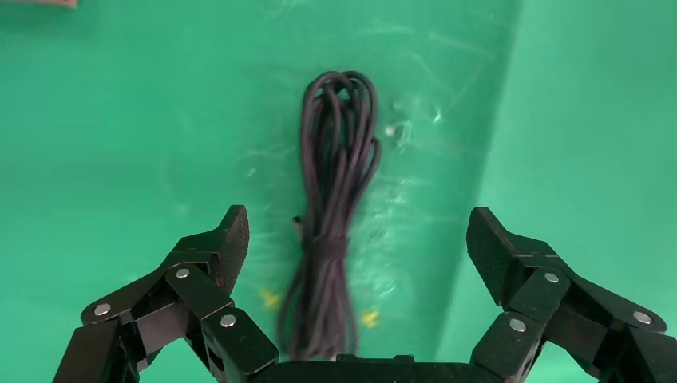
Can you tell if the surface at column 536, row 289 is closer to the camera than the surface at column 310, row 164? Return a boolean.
true
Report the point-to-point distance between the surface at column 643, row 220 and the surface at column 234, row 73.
25.3 cm
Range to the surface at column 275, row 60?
19.7 cm
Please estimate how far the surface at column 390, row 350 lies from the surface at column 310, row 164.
13.3 cm
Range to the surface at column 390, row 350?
22.7 cm
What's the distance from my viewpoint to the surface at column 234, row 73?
20.0 cm
